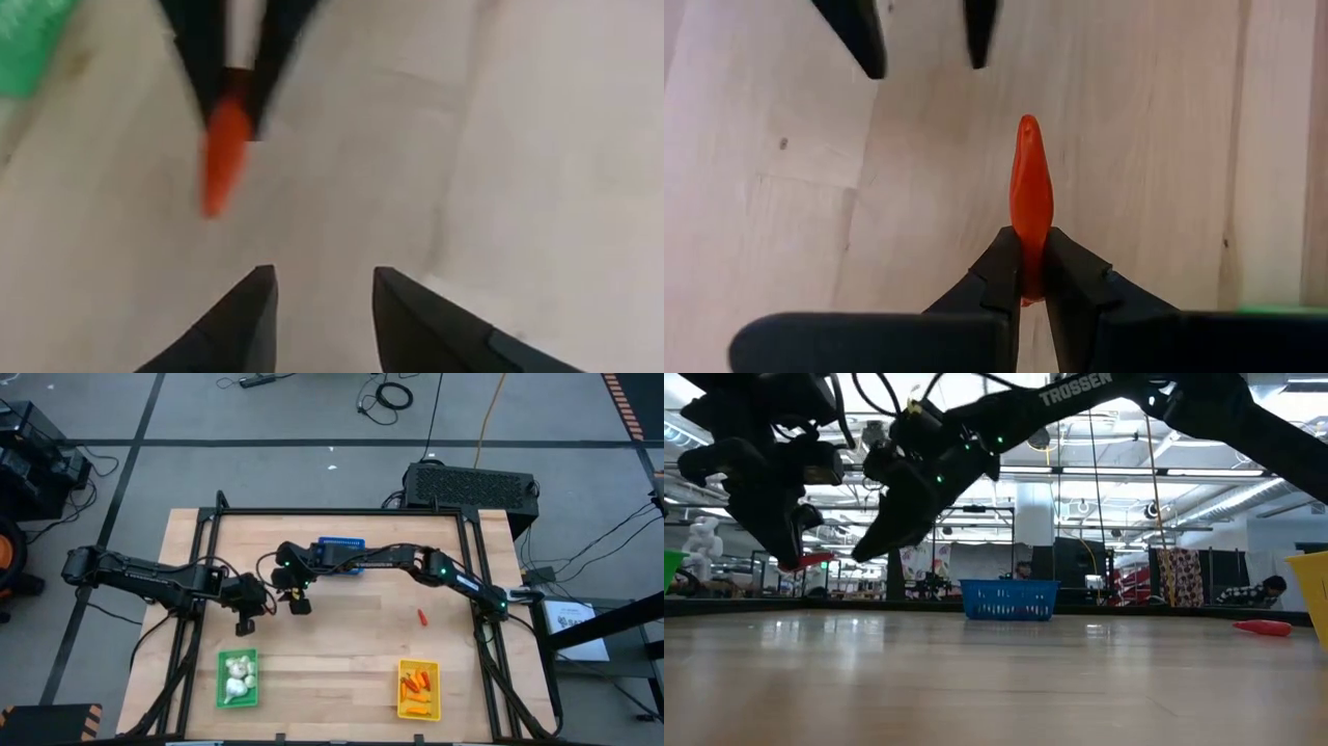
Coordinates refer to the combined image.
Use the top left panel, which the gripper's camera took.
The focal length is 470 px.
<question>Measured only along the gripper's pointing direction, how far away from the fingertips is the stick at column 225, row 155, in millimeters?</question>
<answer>27 millimeters</answer>
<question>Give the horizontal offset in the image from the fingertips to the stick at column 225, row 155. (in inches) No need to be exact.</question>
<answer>1 inch left</answer>
